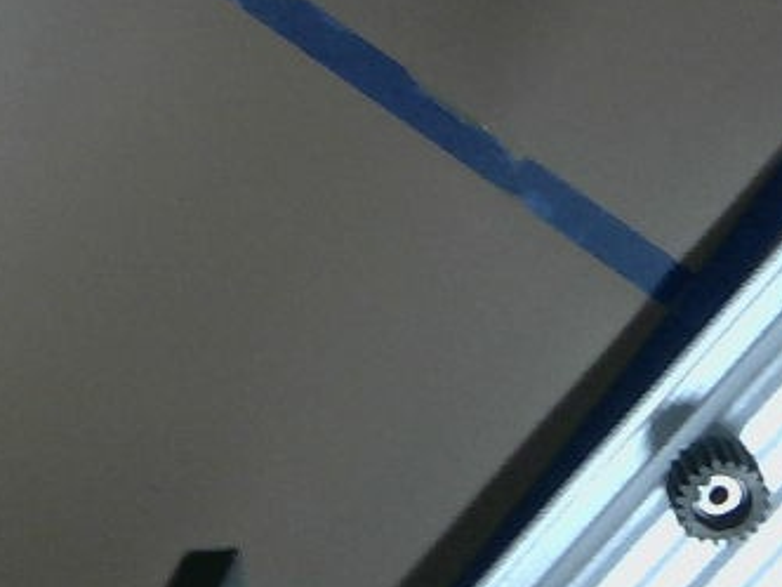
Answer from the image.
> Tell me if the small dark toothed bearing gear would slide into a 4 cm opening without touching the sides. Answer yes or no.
Yes.
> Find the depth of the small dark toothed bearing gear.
24.2 cm.
